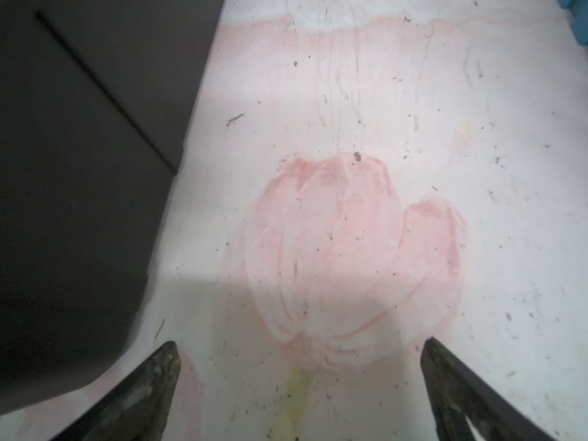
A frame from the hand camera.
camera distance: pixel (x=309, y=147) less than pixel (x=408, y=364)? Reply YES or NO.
NO
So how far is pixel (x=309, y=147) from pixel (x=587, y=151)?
15.1 centimetres
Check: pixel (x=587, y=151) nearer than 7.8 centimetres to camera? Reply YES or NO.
NO
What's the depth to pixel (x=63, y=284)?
7.7 centimetres
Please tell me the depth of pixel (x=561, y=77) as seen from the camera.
14.6 centimetres
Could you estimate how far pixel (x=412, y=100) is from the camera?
14.9 centimetres
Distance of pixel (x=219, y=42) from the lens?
18.3 centimetres
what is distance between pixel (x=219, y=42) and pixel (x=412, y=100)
14.3 centimetres
